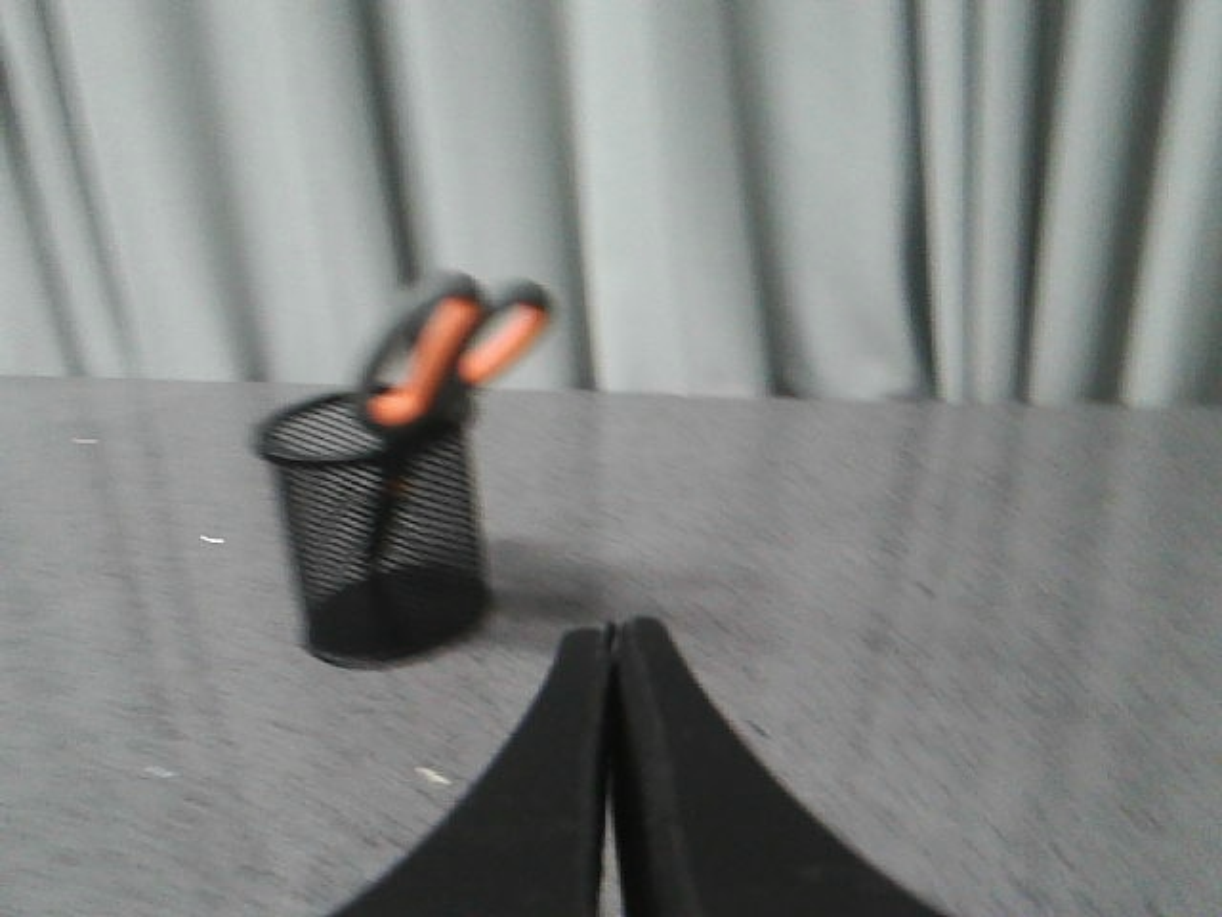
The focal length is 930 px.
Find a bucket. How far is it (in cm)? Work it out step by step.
Location: (380, 535)
Edges: (291, 545), (473, 500)
Apparent size = √((473 − 291)² + (545 − 500)²) = 187 px
True size ≈ 7.3 cm
Depth = focal length × true size ÷ apparent size = 930 × 7.3 ÷ 187 = 36.3 cm
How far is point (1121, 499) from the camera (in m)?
0.474
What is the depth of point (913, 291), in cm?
63.0
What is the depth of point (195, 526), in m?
0.527
